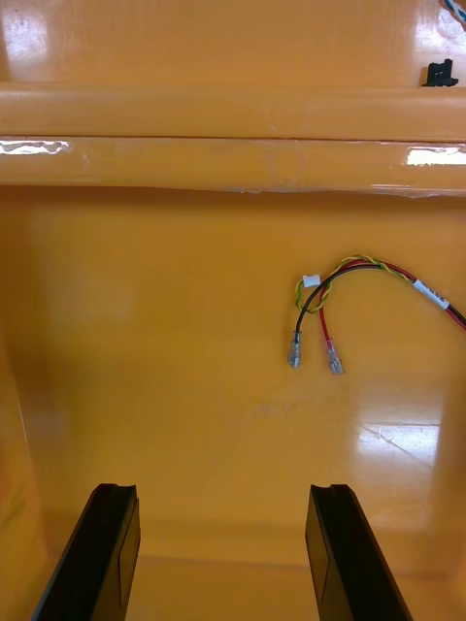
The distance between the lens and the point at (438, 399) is 225 millimetres.
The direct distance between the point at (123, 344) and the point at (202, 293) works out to 56 millimetres.
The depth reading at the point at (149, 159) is 124 millimetres.
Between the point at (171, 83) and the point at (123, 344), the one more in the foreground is the point at (171, 83).
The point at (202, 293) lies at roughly 209 millimetres from the camera.
